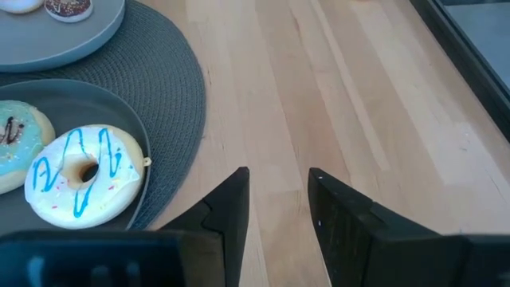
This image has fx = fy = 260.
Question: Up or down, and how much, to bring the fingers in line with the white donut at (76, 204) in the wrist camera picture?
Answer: down: 4.6 centimetres

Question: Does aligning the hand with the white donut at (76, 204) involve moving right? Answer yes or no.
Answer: no

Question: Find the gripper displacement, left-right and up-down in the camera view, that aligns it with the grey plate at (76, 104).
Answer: left: 18.5 centimetres, then up: 0.5 centimetres

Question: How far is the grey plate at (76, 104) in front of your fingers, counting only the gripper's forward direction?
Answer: approximately 15.0 centimetres

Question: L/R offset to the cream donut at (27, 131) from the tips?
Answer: left: 19.3 centimetres

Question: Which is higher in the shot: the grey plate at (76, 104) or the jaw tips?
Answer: the grey plate at (76, 104)

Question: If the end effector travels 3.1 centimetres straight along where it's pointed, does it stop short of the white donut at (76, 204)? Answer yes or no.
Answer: yes

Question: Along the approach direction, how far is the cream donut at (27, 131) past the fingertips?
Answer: approximately 9.8 centimetres

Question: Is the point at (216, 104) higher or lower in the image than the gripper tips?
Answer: higher

